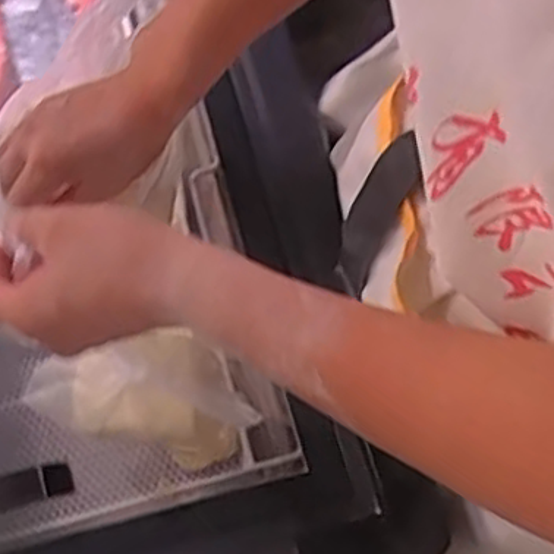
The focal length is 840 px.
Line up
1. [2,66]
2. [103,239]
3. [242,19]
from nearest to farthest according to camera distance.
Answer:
[103,239] → [242,19] → [2,66]

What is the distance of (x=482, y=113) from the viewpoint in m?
0.36

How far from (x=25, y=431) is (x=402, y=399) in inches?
27.79

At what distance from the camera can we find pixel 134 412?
0.61m

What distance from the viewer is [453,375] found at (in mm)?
372

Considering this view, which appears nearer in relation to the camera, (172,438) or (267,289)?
(267,289)

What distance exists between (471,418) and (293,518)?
0.32 meters

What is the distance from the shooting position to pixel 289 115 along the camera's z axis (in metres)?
0.73

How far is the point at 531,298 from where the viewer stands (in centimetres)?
40.1

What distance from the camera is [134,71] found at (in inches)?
22.77

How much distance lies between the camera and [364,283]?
0.61m

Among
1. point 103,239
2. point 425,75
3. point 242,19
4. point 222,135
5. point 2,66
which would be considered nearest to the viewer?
point 425,75

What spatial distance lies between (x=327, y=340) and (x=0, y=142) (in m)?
0.32

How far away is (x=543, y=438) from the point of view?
35.0 centimetres

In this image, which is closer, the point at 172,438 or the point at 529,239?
the point at 529,239

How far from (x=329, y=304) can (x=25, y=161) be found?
29.7cm

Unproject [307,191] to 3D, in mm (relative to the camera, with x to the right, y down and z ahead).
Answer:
(25, -74, 737)

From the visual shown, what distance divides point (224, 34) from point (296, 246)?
8.92 inches

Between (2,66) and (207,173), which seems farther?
(2,66)

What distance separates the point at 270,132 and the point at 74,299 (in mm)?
351

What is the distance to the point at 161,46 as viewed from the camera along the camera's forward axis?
0.57 metres

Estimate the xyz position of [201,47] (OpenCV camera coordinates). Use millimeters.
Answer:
(-51, -154, 566)

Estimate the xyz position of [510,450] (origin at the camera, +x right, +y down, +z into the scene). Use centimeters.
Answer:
(9.4, 7.1, 35.1)
